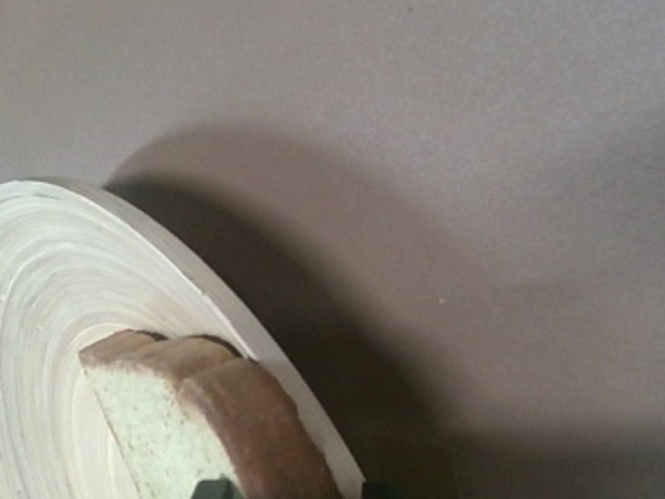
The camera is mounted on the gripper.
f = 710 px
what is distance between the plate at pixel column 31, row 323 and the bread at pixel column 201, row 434 about 17 cm
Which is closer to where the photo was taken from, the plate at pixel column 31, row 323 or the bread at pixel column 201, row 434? the bread
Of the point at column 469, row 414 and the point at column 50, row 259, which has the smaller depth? the point at column 469, row 414
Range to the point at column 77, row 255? about 25 cm
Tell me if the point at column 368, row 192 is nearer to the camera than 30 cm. yes
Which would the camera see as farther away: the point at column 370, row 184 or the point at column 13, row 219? the point at column 13, row 219
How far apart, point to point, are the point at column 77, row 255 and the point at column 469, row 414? about 15 cm
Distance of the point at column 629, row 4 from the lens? about 13 cm
